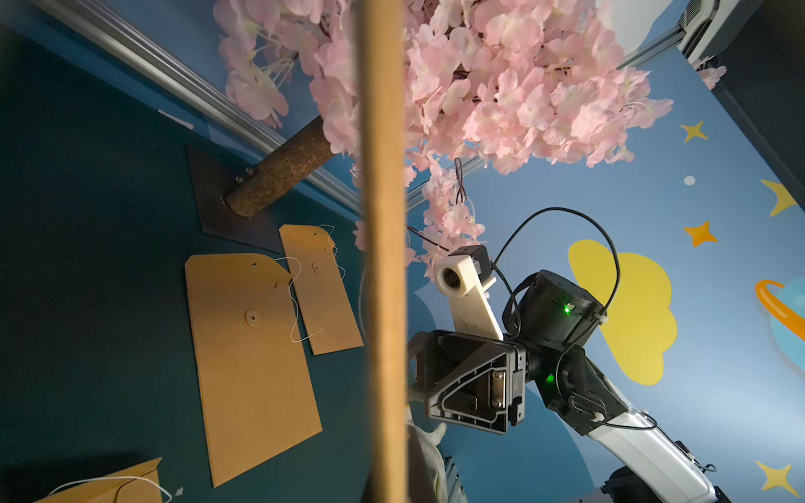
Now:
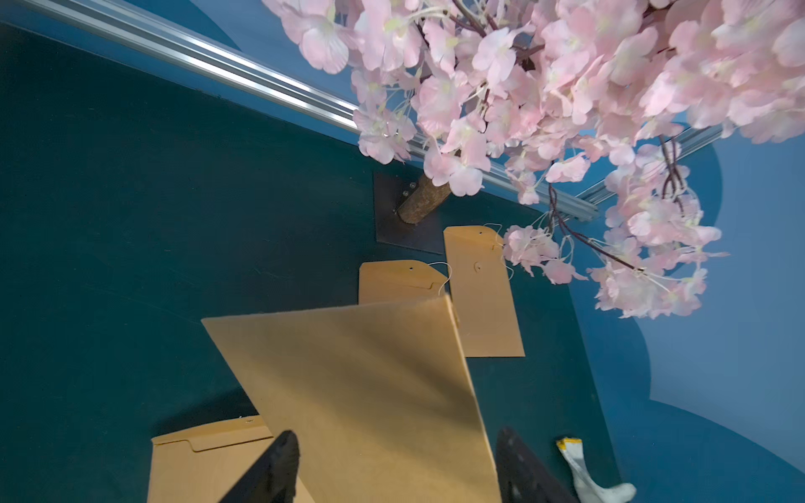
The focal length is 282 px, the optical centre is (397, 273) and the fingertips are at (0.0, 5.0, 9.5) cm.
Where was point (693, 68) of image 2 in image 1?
[487, 113]
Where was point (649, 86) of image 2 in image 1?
[466, 118]
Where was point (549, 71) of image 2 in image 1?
[414, 84]
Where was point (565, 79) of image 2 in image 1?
[421, 96]
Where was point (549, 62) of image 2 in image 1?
[415, 77]
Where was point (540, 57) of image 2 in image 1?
[409, 71]
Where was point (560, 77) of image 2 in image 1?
[419, 92]
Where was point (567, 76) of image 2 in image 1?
[422, 93]
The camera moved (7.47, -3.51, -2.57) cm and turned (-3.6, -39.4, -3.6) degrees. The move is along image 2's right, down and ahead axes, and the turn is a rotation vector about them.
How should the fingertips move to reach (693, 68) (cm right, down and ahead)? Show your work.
In image 1: (487, 113)
Lens distortion: small
Corrected for the turn = (487, 113) rotated by (3.6, 39.4, 3.6) degrees = (882, -37)
Shift in x = 882 - 693 = 189 px
Pixels from centre = 882 - 397 = 485 px
Depth = (focal length * move right - pixels from centre * move ahead) / shift = (282 * 7.47 - 485 * (-2.57)) / 189 = (2106.54 - (-1246.45)) / 189 = 3352.99 / 189 = 17.7 cm
Right of the camera ~ 18.6 cm
Down from the camera ~ -12.1 cm
Offset = (right, down, depth) - fingertips = (18.6, -12.1, 17.7) - (0.0, 5.0, 9.5) = (18.6, -17.1, 8.2) cm
If I closed now, would that point be between the fingertips? no
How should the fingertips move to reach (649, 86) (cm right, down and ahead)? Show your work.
In image 1: (466, 118)
Lens distortion: small
Corrected for the turn = (466, 118) rotated by (3.6, 39.4, 3.6) degrees = (813, -5)
Shift in x = 813 - 649 = 164 px
Pixels from centre = 813 - 397 = 416 px
Depth = (focal length * move right - pixels from centre * move ahead) / shift = (282 * 7.47 - 416 * (-2.57)) / 164 = (2106.54 - (-1069.12)) / 164 = 3175.66 / 164 = 19.4 cm
Right of the camera ~ 17.4 cm
Down from the camera ~ -12.1 cm
Offset = (right, down, depth) - fingertips = (17.4, -12.1, 19.4) - (0.0, 5.0, 9.5) = (17.4, -17.1, 9.9) cm
If I closed now, would that point be between the fingertips? no
